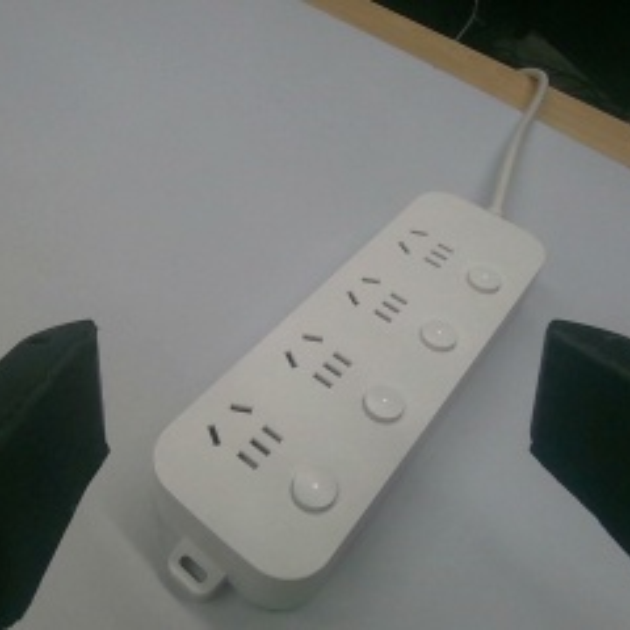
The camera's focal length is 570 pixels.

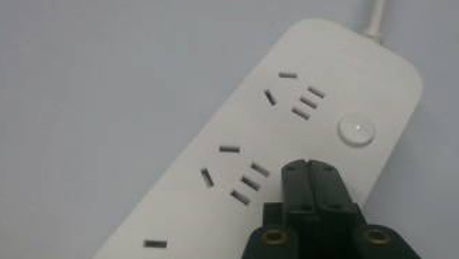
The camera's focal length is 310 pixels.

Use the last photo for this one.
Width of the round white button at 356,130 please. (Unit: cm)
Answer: approx. 1.4 cm
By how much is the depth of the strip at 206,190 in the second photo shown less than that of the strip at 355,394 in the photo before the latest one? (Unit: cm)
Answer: 9.5 cm
